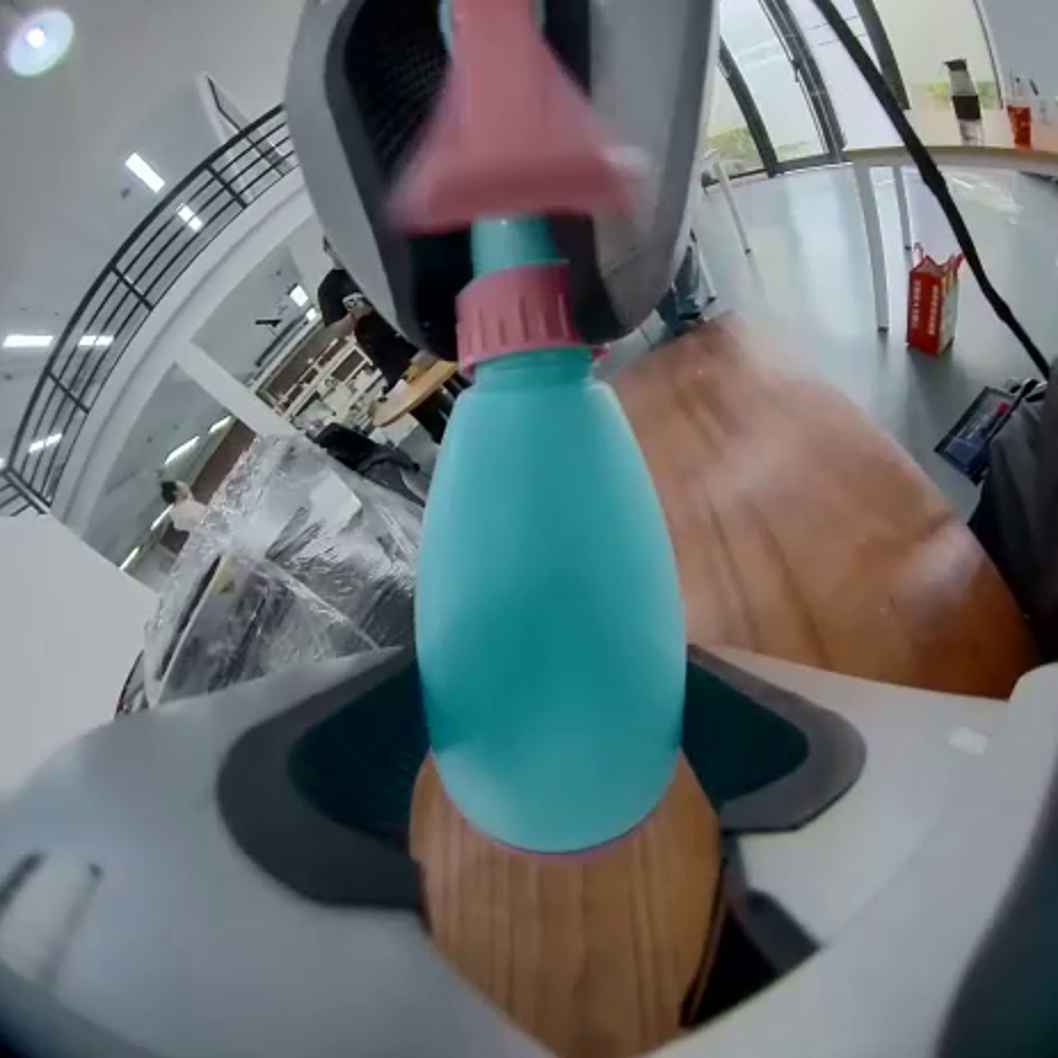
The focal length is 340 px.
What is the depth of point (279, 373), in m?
3.22
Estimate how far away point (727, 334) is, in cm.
46.9
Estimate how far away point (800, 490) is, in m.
0.28
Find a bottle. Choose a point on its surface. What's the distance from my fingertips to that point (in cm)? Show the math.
Where the fingertips would meet: at (577, 638), depth ≈ 11.0 cm
Bottle: at (547, 608), depth ≈ 5.6 cm
Ahead = object depth − fingertip depth = 5.6 − 11.0 = -5.4 cm
Right of the fingertips ≈ -0.9 cm
Down from the fingertips ≈ -3.2 cm
Total distance = √(ahead² + right² + down²) = √((-5.4)² + (-0.9)² + (-3.2)²) = 6.3 cm
